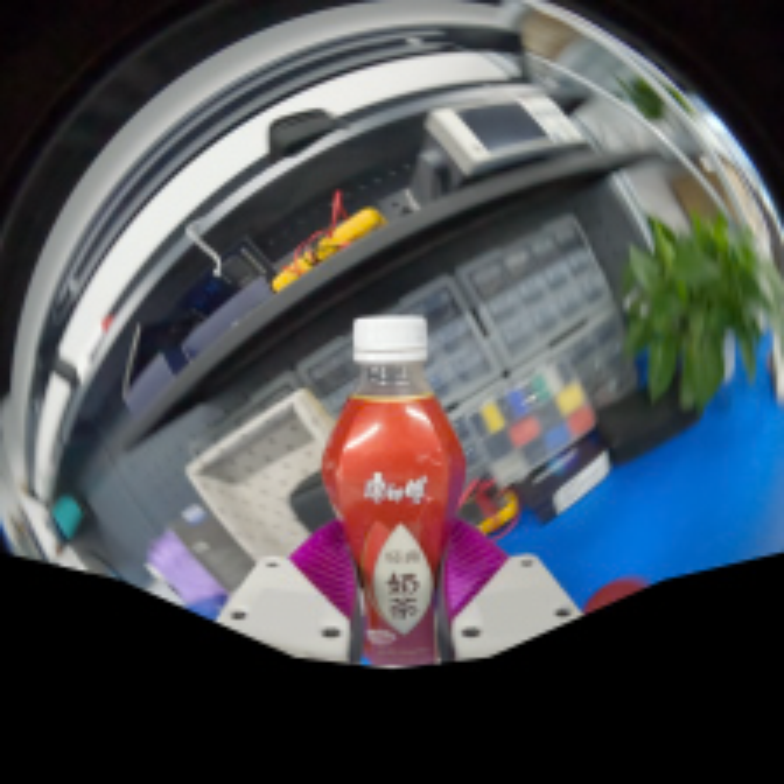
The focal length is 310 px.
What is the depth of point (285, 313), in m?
0.333
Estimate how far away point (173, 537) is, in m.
0.494
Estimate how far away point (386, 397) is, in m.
0.099
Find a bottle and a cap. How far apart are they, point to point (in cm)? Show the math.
Bottle: at (393, 470), depth ≈ 9.2 cm
Cap: at (383, 337), depth ≈ 9.8 cm
Difference in the image plane ≈ 4.2 cm
Depth difference = 9.8 - 9.2 = 0.6 cm
Total distance = √(difference in the image plane² + depth difference²) = √(4.2² + 0.6²) = 4.2 cm
